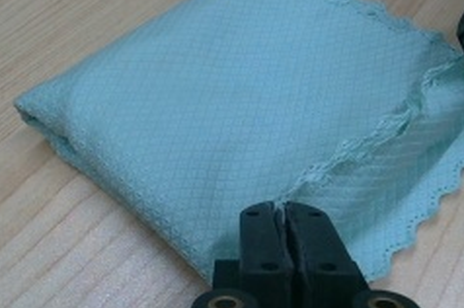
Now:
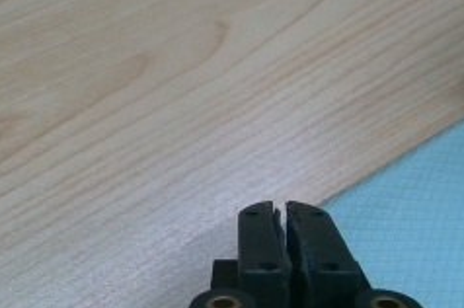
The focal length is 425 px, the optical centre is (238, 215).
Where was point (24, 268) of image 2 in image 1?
out of view
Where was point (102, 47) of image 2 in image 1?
out of view
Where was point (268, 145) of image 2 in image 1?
out of view
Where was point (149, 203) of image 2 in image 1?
out of view
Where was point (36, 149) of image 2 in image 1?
out of view
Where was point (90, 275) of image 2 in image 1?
out of view
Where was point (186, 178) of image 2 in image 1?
out of view
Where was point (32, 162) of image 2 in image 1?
out of view
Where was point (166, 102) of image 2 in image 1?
out of view
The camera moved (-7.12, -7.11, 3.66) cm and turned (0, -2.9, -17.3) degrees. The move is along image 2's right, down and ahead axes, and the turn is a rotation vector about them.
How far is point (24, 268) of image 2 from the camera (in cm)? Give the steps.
In image 1: out of view, so can't triangulate
Depth by eye ≈ 10.7 cm
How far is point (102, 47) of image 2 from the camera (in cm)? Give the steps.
In image 1: out of view, so can't triangulate
Depth by eye ≈ 14.5 cm
